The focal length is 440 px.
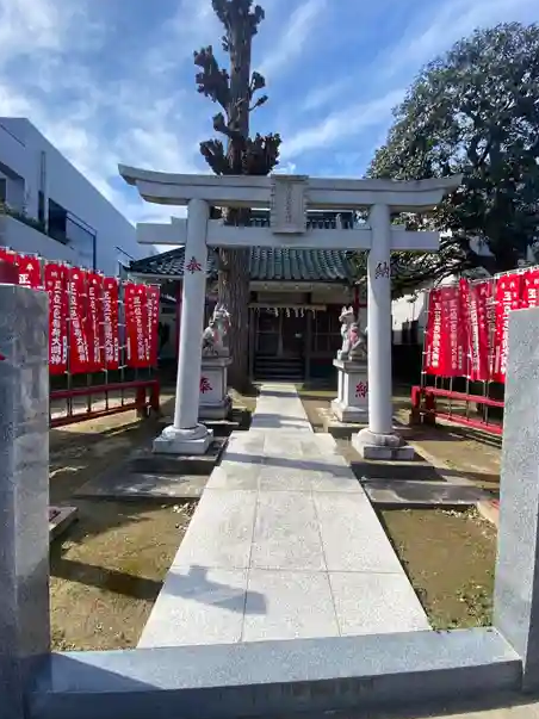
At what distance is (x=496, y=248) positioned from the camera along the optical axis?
1086 centimetres

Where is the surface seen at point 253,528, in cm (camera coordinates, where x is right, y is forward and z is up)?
(-15, 404, -156)

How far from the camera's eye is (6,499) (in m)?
1.87

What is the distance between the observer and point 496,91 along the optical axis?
10174 mm

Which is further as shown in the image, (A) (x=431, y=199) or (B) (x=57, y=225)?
(B) (x=57, y=225)

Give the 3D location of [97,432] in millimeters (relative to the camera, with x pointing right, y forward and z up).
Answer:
(-3111, 7942, -1313)

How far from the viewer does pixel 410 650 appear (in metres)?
2.27

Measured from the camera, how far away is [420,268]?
12.9 metres

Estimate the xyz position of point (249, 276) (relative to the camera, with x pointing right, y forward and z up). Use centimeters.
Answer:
(-61, 1350, 257)

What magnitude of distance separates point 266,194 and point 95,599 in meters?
4.92

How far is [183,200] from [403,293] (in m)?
9.99

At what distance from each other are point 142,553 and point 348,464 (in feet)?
10.2

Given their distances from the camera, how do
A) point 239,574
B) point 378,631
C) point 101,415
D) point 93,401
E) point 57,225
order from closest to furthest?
point 378,631 → point 239,574 → point 101,415 → point 93,401 → point 57,225

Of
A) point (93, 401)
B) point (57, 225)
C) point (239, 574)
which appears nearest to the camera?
point (239, 574)

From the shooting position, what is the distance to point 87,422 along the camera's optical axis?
28.6 ft

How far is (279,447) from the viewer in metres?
6.76

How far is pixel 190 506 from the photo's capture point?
4663mm

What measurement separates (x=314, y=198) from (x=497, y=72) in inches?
308

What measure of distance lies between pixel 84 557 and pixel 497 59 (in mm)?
12838

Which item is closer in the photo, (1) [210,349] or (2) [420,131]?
(1) [210,349]

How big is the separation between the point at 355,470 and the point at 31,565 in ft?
14.5

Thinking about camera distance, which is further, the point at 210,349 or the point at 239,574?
the point at 210,349

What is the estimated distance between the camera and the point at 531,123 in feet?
33.1
